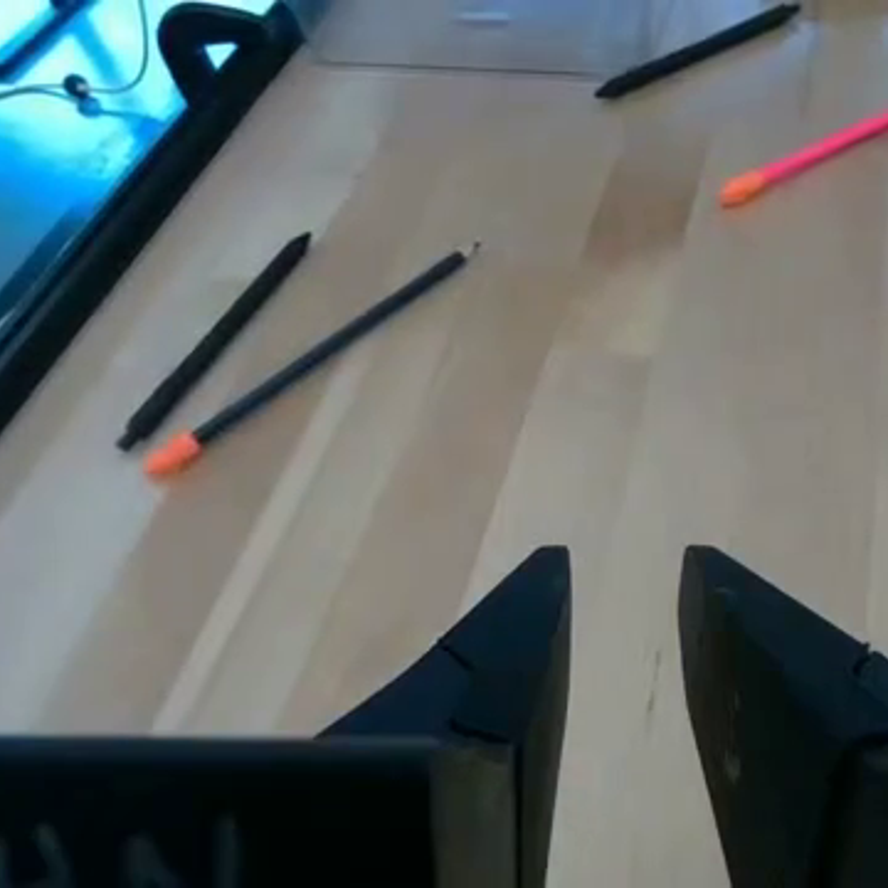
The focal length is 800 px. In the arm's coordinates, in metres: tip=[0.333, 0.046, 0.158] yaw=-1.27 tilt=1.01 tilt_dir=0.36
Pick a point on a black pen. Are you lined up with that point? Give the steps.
Black pen: pixel (649, 70)
Going straight down, the gripper lands at: (642, 852)
Gap right in the image ≈ 0.032 m
Gap up in the image ≈ 0.411 m
Image right, in the arm's axes = (cos(yaw), sin(yaw)) = (cos(-1.27), sin(-1.27)) = (0.296, -0.955)
Image up, in the arm's axes = (-sin(yaw), cos(yaw)) = (0.955, 0.296)
Move = gap right × image right + gap up × image up = 0.032 × (0.296, -0.955) + 0.411 × (0.955, 0.296) = (0.402, 0.091) m
Target = tip + move = (0.333, 0.046) + (0.402, 0.091) = (0.735, 0.137) m
Length of the move = √(0.402² + 0.091²) = 0.412 m
Lined up (within 0.02 m)? 0.412 ≥ 0.02, so no
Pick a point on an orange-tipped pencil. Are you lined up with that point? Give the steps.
Orange-tipped pencil: pixel (763, 176)
Going straight down, the gripper lands at: (642, 852)
Gap right in the image ≈ 0.082 m
Gap up in the image ≈ 0.303 m
Image right, in the arm's axes = (cos(yaw), sin(yaw)) = (cos(-1.27), sin(-1.27)) = (0.296, -0.955)
Image up, in the arm's axes = (-sin(yaw), cos(yaw)) = (0.955, 0.296)
Move = gap right × image right + gap up × image up = 0.082 × (0.296, -0.955) + 0.303 × (0.955, 0.296) = (0.314, 0.011) m
Target = tip + move = (0.333, 0.046) + (0.314, 0.011) = (0.647, 0.057) m
Length of the move = √(0.314² + 0.011²) = 0.314 m
Lined up (within 0.02 m)? 0.314 ≥ 0.02, so no
